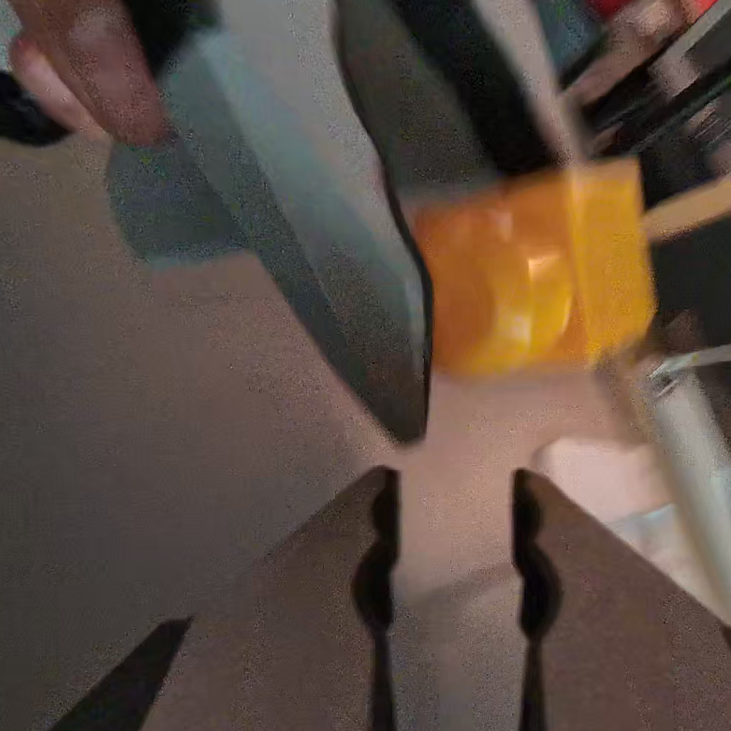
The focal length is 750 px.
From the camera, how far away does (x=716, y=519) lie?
0.836 ft

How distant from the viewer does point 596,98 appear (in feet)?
11.22

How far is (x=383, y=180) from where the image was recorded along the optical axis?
0.13 meters

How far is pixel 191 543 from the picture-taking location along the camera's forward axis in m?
0.21

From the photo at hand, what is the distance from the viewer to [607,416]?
471mm

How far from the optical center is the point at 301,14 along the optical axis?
12.6 centimetres

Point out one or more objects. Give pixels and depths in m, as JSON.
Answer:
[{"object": "orange block", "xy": [538, 270], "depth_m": 0.127}]

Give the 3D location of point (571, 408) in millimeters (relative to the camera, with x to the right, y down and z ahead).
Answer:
(123, 30, 436)

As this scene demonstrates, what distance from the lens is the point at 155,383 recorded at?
0.24 metres

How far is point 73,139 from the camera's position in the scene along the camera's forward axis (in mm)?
270
